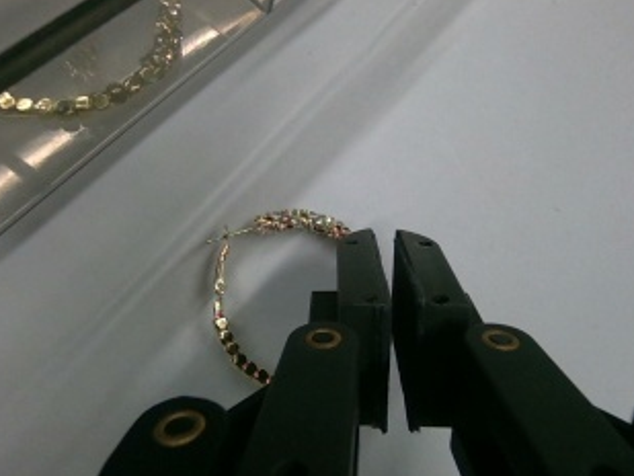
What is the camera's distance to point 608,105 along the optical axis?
15.8cm

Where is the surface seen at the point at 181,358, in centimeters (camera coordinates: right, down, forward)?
(-3.1, 2.8, 10.4)

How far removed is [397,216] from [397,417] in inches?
2.12

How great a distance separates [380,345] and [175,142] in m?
0.080

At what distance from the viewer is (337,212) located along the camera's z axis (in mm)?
123

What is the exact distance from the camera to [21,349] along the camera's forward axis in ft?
0.324

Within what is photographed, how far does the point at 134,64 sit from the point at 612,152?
0.518 ft

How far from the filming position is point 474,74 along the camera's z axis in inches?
5.90

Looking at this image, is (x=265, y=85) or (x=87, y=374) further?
(x=265, y=85)

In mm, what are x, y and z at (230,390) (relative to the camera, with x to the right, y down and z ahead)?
(-20, 35, 104)

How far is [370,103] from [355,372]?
9.8cm

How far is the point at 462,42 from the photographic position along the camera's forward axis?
154 millimetres

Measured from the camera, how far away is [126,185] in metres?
0.114

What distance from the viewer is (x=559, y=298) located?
5.05 inches

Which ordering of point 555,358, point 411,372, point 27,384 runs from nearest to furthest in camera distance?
1. point 411,372
2. point 27,384
3. point 555,358

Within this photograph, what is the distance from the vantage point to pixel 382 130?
5.32 inches

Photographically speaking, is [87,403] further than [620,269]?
No
